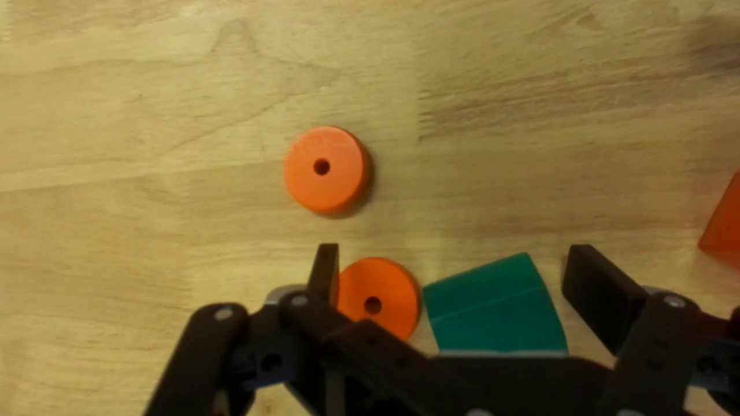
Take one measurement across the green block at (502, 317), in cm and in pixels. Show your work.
Physical size ≈ 3.9 cm
Opposite edges: (435, 340), (551, 301)
Size in pixels = √((551 − 435)² + (340 − 301)²) = 122 px
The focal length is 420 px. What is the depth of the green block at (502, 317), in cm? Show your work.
Depth = focal length × physical size / size in pixels = 420 × 3.9 / 122 = 13.4 cm
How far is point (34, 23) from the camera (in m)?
0.23
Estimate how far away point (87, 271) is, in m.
0.21
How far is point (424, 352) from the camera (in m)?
0.17
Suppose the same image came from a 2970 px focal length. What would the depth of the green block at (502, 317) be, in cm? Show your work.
Depth = focal length × physical size / size in pixels = 2970 × 3.9 / 122 = 94.9 cm
